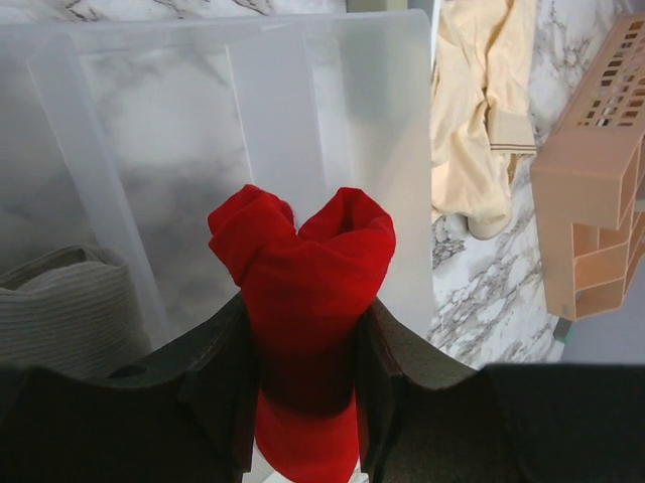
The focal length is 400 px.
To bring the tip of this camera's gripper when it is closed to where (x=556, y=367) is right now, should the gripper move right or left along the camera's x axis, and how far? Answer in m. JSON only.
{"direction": "right", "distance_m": 0.026}

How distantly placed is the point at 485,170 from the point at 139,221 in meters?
0.254

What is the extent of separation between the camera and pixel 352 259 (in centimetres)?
10.6

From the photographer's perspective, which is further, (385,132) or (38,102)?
(385,132)

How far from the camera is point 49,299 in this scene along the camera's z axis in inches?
3.91

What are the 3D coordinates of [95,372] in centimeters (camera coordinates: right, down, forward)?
(-6.6, 3.6, 11.1)

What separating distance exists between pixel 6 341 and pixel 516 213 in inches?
18.51

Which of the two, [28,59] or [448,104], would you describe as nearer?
[28,59]

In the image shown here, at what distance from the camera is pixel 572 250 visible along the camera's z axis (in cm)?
51.0

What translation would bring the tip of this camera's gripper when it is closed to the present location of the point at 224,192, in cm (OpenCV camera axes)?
(-4.1, -4.4, 3.7)

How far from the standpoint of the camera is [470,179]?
1.013 ft

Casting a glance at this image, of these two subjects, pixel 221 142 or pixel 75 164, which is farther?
pixel 221 142

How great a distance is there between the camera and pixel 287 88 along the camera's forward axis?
7.18 inches

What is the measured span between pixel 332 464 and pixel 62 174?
13.9 centimetres

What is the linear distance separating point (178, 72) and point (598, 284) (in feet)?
2.072

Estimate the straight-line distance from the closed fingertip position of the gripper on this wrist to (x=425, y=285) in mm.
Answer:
108

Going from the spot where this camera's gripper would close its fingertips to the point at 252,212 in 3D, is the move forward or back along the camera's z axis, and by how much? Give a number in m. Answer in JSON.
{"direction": "back", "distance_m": 0.042}

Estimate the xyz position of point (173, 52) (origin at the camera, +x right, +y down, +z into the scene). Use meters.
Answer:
(-0.060, -0.077, 0.156)

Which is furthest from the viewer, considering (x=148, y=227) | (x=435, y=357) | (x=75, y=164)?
(x=148, y=227)

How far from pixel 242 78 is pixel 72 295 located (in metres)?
0.120

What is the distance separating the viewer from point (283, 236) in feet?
0.350

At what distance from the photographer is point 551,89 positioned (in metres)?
0.443

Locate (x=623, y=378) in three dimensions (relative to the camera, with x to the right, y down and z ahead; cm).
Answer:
(2.5, 1.1, 3.3)

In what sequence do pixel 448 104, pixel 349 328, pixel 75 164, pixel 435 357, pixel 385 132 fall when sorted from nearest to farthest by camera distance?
1. pixel 435 357
2. pixel 349 328
3. pixel 75 164
4. pixel 385 132
5. pixel 448 104

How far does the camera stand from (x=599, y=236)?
0.505m

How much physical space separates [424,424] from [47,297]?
0.318 ft

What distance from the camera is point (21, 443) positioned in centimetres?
3.4
